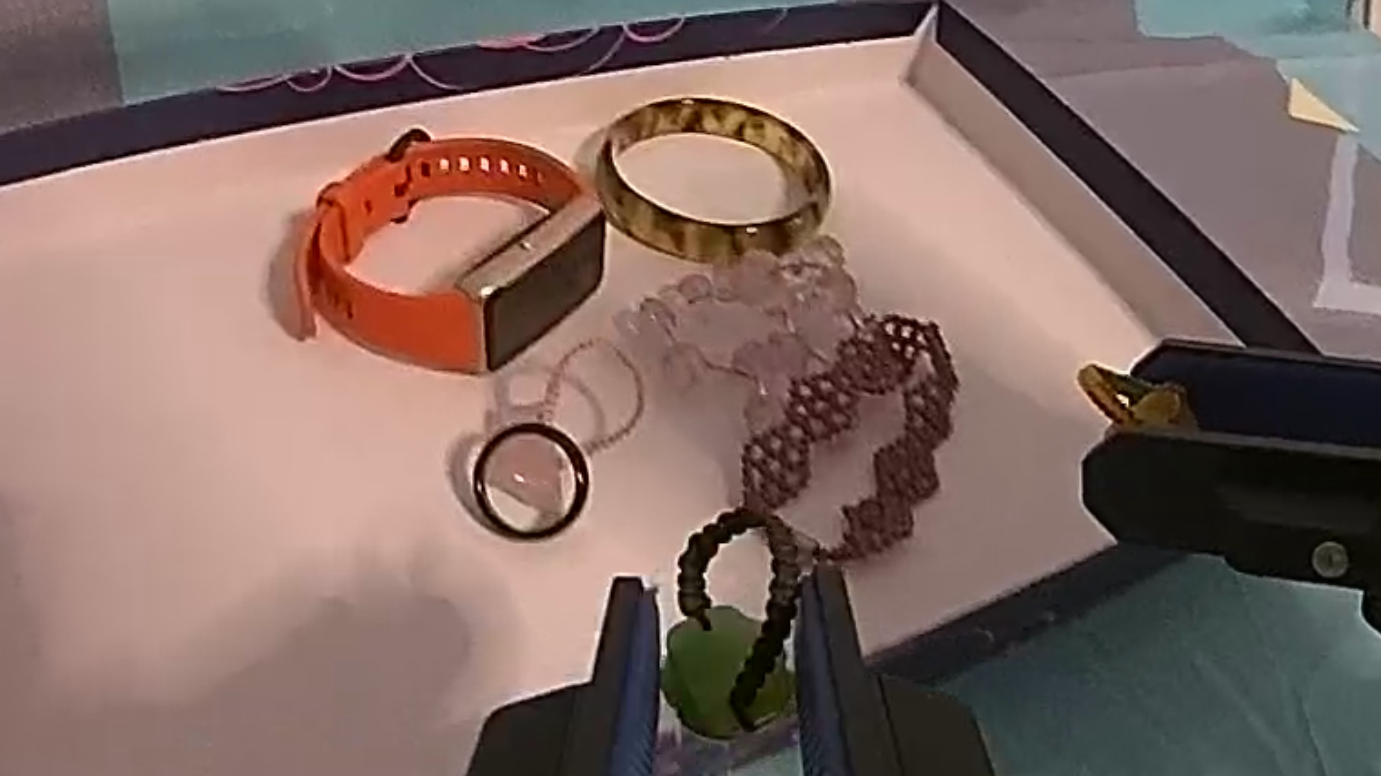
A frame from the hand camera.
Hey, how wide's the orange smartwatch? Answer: approx. 6.8 cm
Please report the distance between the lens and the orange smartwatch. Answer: approx. 22.3 cm
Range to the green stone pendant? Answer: approx. 12.6 cm
